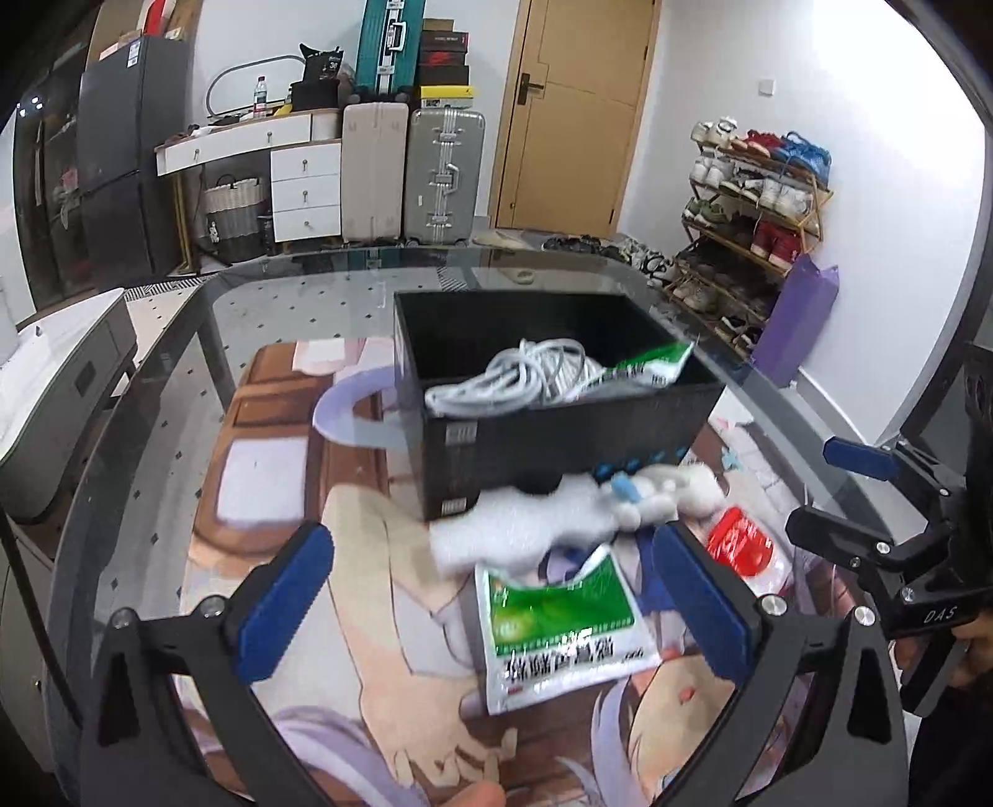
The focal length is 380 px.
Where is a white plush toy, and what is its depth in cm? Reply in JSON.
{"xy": [559, 519], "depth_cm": 17.9}
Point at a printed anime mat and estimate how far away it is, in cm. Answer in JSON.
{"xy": [267, 497], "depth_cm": 18.4}
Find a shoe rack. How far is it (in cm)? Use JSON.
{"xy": [751, 205], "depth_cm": 111.0}
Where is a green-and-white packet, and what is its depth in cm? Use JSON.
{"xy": [646, 370], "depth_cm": 19.4}
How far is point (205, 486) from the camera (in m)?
0.178
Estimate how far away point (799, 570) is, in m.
0.184
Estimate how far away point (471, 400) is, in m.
0.145
